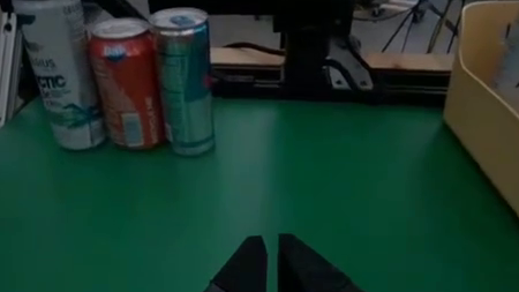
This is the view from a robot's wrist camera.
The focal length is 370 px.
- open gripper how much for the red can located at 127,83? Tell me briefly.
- Around 5.7 cm, I'd say.
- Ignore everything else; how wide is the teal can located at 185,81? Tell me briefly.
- Somewhere near 4.5 cm.
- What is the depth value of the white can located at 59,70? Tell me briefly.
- 34.3 cm.
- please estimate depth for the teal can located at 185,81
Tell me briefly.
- That's 34.1 cm.
